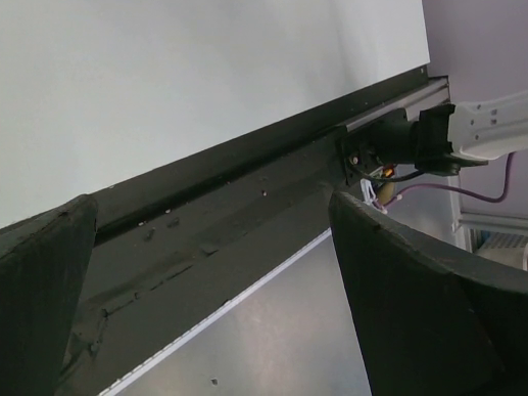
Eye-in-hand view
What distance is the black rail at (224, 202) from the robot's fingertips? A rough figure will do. 271 mm
